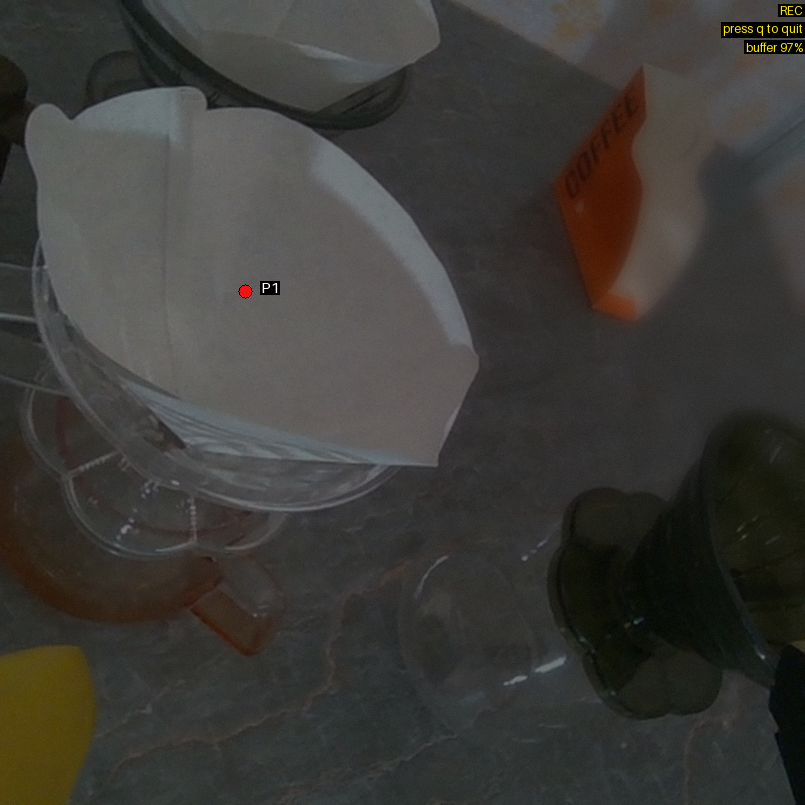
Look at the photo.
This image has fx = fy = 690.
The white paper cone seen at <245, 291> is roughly 10.4 centimeters across.
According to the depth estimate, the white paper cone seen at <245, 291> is 16.2 centimeters from the camera.
